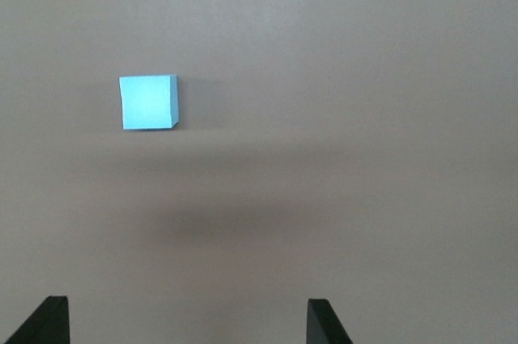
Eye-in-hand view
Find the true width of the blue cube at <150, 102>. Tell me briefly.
The blue cube at <150, 102>: about 6.8cm.
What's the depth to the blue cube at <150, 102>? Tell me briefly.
48.2cm.
